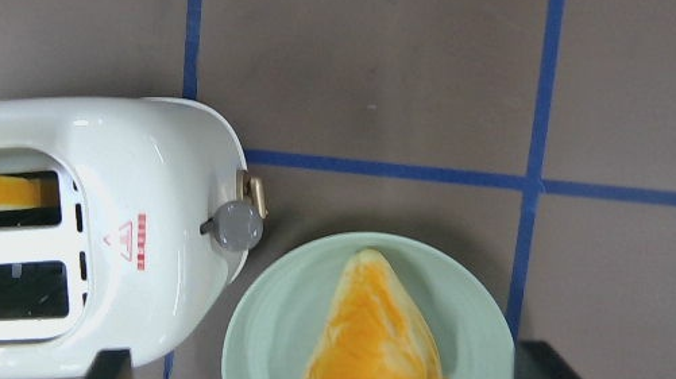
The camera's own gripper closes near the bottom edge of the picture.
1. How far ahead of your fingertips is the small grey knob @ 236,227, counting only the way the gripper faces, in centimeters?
13.8 centimeters
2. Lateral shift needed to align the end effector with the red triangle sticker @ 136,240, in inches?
Left 2.9 inches
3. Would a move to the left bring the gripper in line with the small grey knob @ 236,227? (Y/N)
Y
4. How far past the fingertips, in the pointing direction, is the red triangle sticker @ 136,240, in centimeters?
11.9 centimeters
